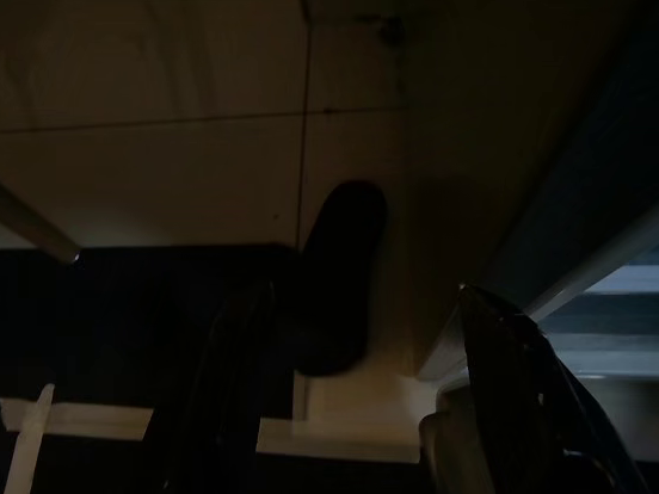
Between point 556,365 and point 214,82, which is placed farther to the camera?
point 214,82

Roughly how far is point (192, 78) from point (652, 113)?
680mm

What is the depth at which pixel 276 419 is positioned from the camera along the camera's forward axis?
50.6cm

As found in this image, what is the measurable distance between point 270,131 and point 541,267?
528 millimetres

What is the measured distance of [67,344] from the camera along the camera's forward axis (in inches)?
21.99

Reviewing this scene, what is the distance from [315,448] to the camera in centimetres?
49.1

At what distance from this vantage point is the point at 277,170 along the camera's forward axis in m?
0.61

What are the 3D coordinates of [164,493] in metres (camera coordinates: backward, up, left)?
(-0.061, -0.031, 0.021)

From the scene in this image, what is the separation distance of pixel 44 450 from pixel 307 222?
0.38m

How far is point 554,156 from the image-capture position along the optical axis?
9.9 centimetres

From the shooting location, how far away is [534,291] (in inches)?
6.25

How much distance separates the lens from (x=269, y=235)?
1.902ft

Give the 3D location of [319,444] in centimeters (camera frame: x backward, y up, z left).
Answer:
(-49.1, -20.0, 1.0)

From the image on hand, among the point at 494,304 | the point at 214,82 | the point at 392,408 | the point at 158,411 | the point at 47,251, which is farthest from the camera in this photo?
the point at 214,82

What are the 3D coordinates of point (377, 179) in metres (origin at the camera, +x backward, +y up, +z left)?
(-0.583, 0.082, -0.059)

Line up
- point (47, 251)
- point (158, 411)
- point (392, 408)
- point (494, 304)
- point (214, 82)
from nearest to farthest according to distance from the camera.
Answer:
1. point (158, 411)
2. point (494, 304)
3. point (392, 408)
4. point (47, 251)
5. point (214, 82)

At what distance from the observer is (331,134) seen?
2.009 ft

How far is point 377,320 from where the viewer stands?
52.9 centimetres

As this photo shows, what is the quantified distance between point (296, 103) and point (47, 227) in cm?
33.9

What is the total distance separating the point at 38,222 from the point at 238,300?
0.54 meters

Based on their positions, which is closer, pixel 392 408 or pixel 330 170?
pixel 392 408

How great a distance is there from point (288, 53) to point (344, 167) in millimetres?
198

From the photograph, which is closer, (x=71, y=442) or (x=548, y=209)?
(x=548, y=209)
